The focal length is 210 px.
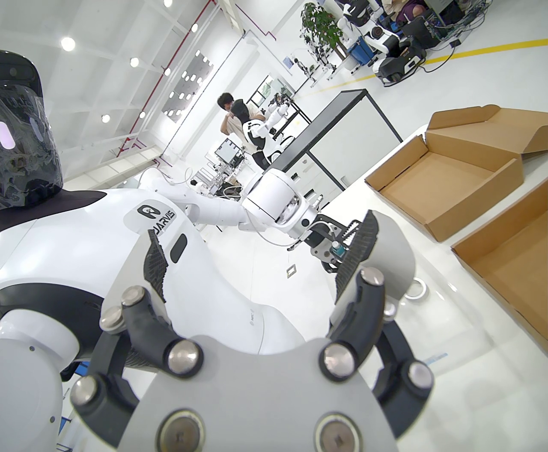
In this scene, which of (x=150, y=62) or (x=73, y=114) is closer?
(x=73, y=114)

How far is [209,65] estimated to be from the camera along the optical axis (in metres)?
4.830

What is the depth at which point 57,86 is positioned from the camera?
317.5cm

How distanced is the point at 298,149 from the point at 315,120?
27.0 centimetres

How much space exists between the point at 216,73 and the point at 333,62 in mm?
2684

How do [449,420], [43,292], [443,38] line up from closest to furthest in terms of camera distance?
[43,292]
[449,420]
[443,38]

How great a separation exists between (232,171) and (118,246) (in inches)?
158.53

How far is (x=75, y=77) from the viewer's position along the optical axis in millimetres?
3324

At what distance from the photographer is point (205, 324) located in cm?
35.0

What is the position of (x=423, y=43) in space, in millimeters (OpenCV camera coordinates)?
(2316, -2524, 2609)

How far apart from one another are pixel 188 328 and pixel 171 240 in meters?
0.140

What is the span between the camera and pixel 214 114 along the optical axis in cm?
524.5

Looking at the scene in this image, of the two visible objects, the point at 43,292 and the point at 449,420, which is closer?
the point at 43,292

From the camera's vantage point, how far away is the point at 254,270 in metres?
2.645

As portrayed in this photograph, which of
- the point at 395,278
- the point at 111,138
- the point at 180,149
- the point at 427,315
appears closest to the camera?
the point at 395,278

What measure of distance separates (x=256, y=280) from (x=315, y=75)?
4.442 meters

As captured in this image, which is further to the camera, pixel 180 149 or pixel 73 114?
pixel 180 149

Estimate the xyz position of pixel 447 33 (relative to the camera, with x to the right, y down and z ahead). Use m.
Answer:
(2.592, -2.607, 2.457)

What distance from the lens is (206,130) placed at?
5.417m

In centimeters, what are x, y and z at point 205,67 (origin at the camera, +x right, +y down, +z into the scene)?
(-137.4, -372.8, 486.0)

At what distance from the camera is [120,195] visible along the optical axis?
13.62 inches

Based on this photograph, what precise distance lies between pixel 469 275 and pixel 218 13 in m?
6.308

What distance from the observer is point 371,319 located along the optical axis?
6.2cm
